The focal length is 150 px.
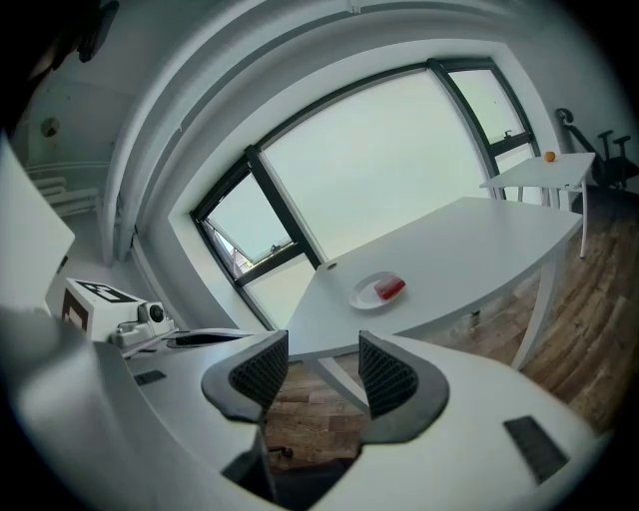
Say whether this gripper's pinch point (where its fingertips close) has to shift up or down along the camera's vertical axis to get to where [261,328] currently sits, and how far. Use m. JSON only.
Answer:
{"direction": "down", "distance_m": 0.758}

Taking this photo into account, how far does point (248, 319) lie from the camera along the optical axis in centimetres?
140.9

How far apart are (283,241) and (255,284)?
1.807ft

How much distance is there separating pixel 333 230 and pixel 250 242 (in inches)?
32.71

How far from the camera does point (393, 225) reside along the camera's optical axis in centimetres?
103.4

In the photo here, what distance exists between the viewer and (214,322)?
4.240 feet

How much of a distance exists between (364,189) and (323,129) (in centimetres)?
53.2

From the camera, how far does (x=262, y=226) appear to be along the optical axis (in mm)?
1326

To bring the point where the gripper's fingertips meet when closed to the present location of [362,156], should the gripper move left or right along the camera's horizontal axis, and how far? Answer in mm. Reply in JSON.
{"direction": "right", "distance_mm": 323}

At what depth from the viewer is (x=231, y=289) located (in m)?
1.38

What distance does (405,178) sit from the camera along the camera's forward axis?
955 millimetres

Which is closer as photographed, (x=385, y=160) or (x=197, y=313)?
(x=385, y=160)

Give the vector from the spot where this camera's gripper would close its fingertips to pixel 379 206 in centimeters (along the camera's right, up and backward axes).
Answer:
(44.4, 40.9, -93.4)

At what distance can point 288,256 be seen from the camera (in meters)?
1.25

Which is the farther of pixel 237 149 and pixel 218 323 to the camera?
pixel 218 323

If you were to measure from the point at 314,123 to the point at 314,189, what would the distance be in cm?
49.2

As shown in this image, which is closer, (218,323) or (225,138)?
(225,138)

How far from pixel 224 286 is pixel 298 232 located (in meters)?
0.93

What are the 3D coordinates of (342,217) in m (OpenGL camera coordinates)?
(0.171, 0.285, -1.122)

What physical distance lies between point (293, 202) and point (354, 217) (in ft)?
1.64

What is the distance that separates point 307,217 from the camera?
1.18 m

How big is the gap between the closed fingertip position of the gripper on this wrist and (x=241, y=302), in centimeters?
160.5

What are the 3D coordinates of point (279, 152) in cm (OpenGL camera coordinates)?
(-31.4, 77.8, -99.8)

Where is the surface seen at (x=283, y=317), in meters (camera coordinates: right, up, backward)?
(-0.376, -0.639, -1.430)

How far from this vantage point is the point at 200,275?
115.3cm
